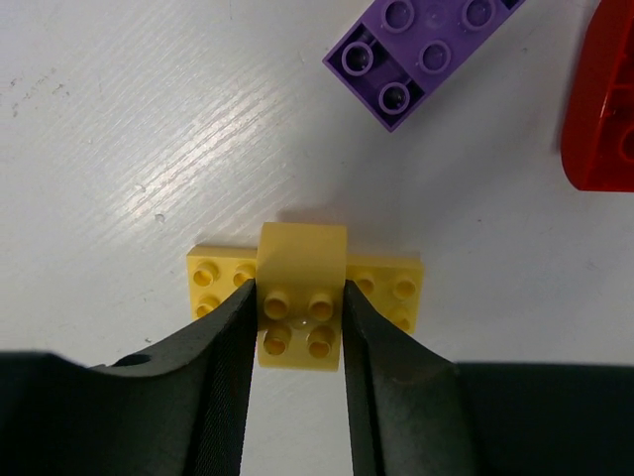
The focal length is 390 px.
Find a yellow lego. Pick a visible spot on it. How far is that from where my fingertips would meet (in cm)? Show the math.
Where the fingertips would meet: at (300, 286), depth: about 14.9 cm
Yellow lego: at (300, 257), depth: about 13.1 cm
Forward = object depth - fingertip depth = 13.1 - 14.9 = -1.8 cm
Right of the fingertips: about 0.1 cm
Down from the fingertips: about -1.2 cm
Distance = sqrt(forward^2 + right^2 + down^2) = sqrt((-1.8)^2 + 0.1^2 + (-1.2)^2) = 2.2 cm
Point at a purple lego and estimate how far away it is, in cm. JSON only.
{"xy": [406, 45], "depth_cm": 11.3}
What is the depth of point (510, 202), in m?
0.146
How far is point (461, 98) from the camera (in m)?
0.134
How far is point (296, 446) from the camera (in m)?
0.203
